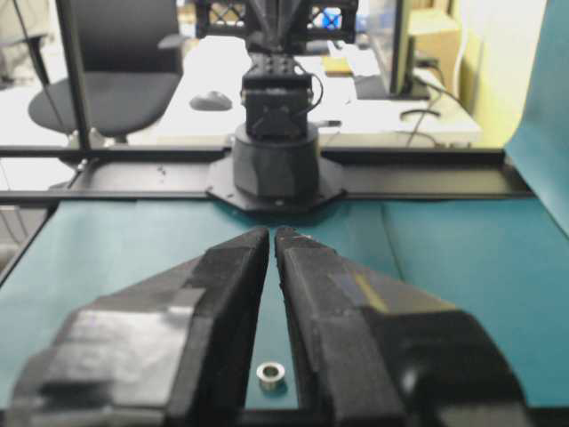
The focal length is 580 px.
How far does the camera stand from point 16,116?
2460 millimetres

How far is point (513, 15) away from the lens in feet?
5.644

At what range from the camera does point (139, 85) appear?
6.020 ft

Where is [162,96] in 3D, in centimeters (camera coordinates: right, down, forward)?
(-36.3, -38.3, 176.6)

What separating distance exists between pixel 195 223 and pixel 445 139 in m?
0.597

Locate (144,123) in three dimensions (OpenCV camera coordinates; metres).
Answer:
(-0.384, -0.278, 1.627)

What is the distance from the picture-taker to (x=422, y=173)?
0.773 m

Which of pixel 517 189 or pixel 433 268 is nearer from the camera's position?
pixel 433 268

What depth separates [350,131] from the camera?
1.046 m

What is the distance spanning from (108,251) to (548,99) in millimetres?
528

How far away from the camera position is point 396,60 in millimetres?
1142

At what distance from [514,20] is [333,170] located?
4.184ft

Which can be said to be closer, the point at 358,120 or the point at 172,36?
the point at 358,120

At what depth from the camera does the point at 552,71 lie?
2.136 ft

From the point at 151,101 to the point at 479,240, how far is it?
4.221ft

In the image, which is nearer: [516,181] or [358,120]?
[516,181]

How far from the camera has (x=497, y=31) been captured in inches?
71.69

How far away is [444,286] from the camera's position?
0.564 metres

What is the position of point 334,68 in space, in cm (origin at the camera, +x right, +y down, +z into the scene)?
(13.0, -37.0, 139.1)

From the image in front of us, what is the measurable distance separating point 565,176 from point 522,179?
0.128 metres

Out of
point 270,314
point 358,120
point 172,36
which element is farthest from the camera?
point 172,36

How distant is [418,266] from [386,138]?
1.662 feet

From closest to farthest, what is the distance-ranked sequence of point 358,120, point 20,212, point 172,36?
point 20,212, point 358,120, point 172,36
